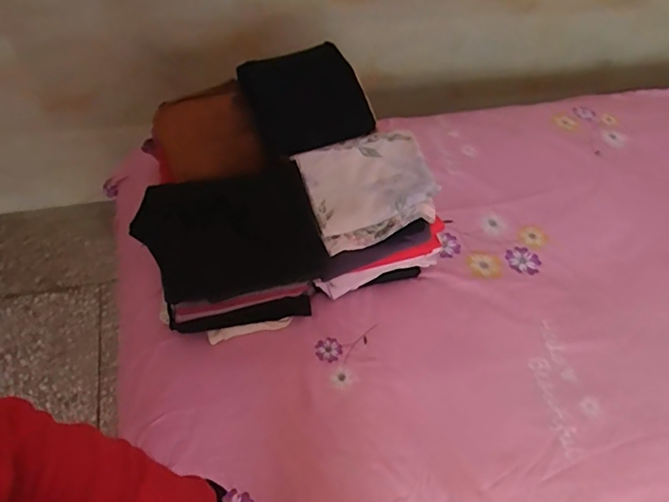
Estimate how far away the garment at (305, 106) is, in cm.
99.7
